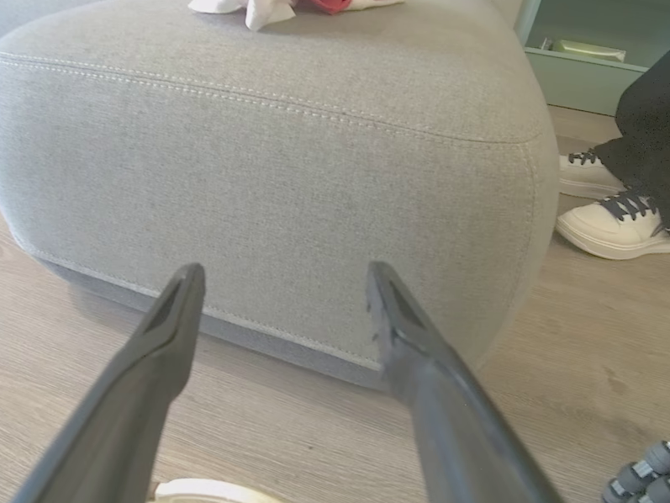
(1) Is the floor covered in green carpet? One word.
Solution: No
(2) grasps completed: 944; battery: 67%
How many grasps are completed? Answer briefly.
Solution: 944 grasps
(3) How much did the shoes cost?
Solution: Can't tell from the photo
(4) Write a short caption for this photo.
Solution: A robot gripper faces a grey upholstered seat on a wood-look floor, with someone's shoes nearby.
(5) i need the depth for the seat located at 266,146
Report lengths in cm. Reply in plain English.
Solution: Along the camera's viewing axis, the seat located at 266,146 is 30.3 centimetres out.
